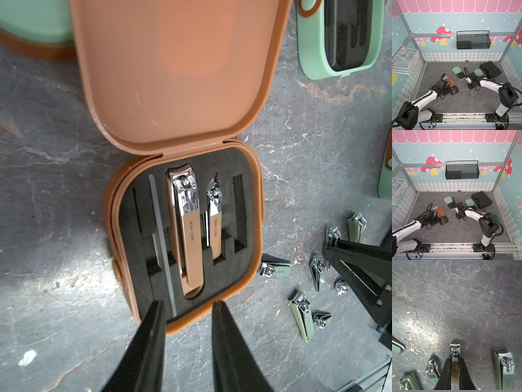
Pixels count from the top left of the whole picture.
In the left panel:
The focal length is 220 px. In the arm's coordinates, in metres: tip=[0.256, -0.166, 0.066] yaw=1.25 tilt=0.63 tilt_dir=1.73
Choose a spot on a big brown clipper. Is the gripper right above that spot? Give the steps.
Big brown clipper: pixel (188, 221)
Spot straight below the gripper: (148, 269)
Offset right in the image ≈ 0.026 m
Offset up in the image ≈ 0.024 m
Image right, in the arm's axes = (cos(yaw), sin(yaw)) = (cos(1.25), sin(1.25)) = (0.315, 0.949)
Image up, in the arm's axes = (-sin(yaw), cos(yaw)) = (-0.949, 0.315)
Move = offset right * image right + offset up * image up = 0.026 * (0.315, 0.949) + 0.024 * (-0.949, 0.315) = (-0.015, 0.032) m
Goal = tip + move = (0.256, -0.166) + (-0.015, 0.032) = (0.241, -0.134) m
Length of the move = sqrt((-0.015)^2 + 0.032^2) = 0.035 m
Lined up (within 0.02 m)? 0.035 >= 0.02, so no
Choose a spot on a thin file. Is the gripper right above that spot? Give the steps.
Thin file: pixel (161, 238)
Spot straight below the gripper: (148, 269)
Offset right in the image ≈ 0.009 m
Offset up in the image ≈ 0.017 m
Image right, in the arm's axes = (cos(yaw), sin(yaw)) = (cos(1.25), sin(1.25)) = (0.315, 0.949)
Image up, in the arm's axes = (-sin(yaw), cos(yaw)) = (-0.949, 0.315)
Move = offset right * image right + offset up * image up = 0.009 * (0.315, 0.949) + 0.017 * (-0.949, 0.315) = (-0.013, 0.014) m
Goal = tip + move = (0.256, -0.166) + (-0.013, 0.014) = (0.243, -0.152) m
Length of the move = sqrt((-0.013)^2 + 0.014^2) = 0.019 m
Lined up (within 0.02 m)? 0.019 < 0.02, so yes
